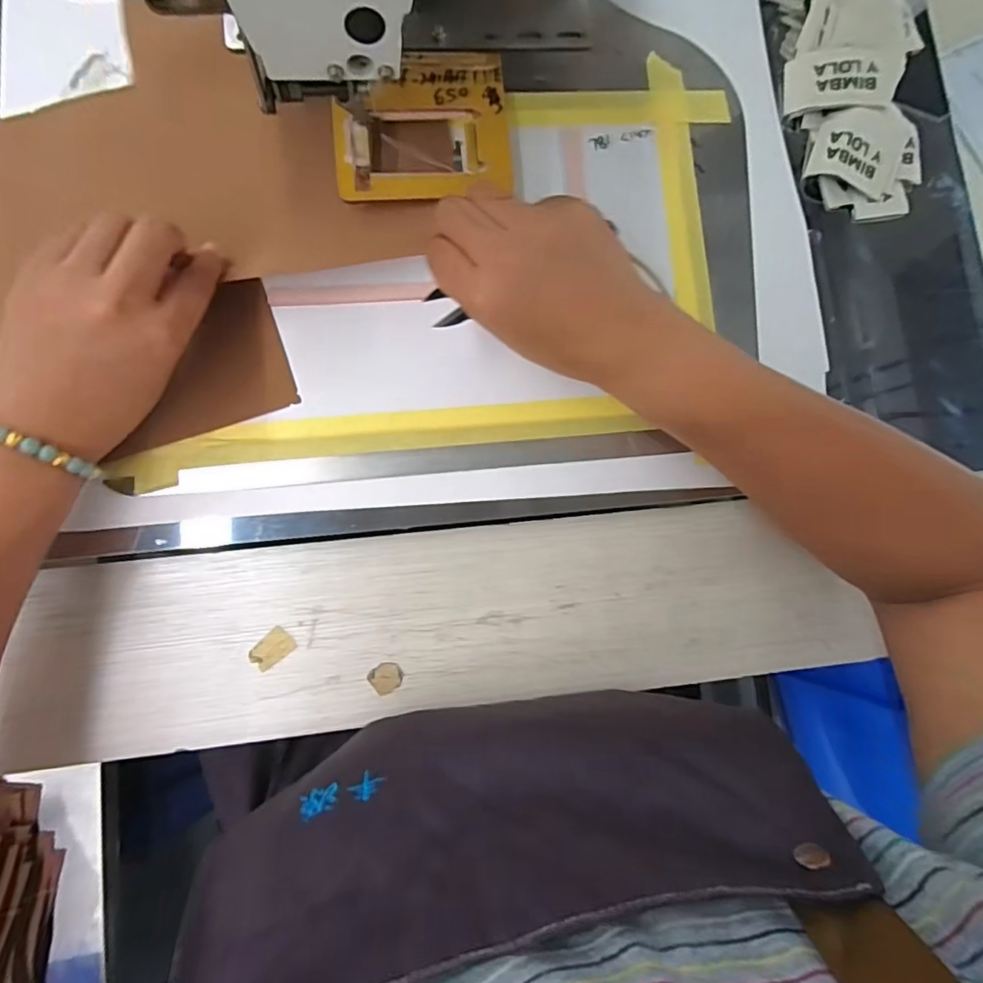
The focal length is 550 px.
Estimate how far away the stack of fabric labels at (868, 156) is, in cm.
38.0
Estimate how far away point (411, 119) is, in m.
0.336
